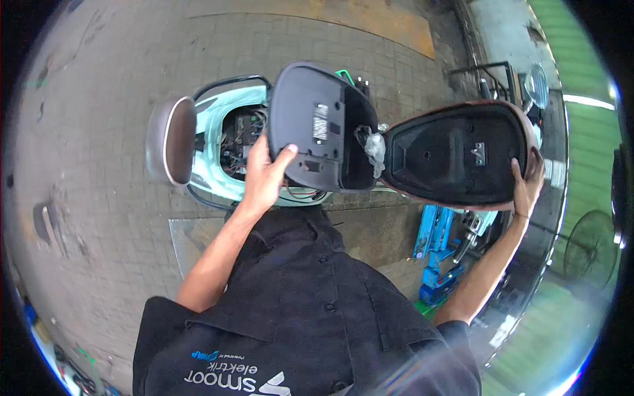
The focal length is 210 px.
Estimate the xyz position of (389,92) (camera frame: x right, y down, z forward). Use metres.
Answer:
(0.603, -0.853, 1.442)

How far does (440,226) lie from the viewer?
6.015 feet

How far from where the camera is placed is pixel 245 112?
1.875 feet

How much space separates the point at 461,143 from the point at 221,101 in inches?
30.31

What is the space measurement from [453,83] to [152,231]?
10.238ft

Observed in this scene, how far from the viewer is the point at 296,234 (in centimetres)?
42.3

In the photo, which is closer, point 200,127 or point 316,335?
point 316,335

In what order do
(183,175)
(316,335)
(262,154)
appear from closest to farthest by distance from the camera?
(316,335) → (262,154) → (183,175)

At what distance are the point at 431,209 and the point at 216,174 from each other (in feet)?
5.67

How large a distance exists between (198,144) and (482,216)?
968 millimetres

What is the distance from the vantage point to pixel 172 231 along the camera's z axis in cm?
116.6

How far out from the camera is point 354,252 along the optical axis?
1.67 metres

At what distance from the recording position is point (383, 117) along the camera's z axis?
146.4 centimetres

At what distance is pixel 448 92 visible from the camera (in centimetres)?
163.7

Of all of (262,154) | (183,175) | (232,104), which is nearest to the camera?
(262,154)

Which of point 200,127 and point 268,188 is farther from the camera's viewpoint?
point 200,127

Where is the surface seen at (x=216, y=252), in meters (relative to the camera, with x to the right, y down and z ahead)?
(-0.162, 0.091, 0.295)

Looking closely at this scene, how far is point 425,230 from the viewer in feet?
5.42

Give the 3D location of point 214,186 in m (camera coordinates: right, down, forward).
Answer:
(-0.355, -0.035, 0.657)

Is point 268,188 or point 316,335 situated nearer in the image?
point 316,335

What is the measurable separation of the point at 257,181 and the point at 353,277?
0.665 feet

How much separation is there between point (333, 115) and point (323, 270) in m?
0.30

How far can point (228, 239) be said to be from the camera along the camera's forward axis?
0.30 metres
